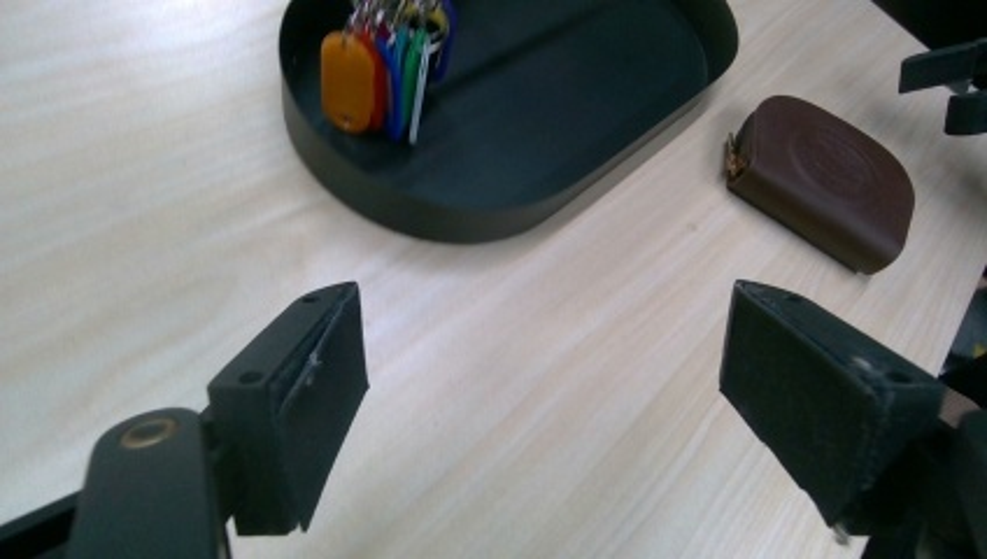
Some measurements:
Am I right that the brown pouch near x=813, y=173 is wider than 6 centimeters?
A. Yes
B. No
A
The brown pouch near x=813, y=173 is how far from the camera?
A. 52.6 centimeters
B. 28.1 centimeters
B
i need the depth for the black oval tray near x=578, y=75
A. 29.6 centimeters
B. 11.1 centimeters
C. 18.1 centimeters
A
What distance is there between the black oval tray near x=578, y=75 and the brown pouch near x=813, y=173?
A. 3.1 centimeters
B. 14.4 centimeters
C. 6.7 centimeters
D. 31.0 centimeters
B
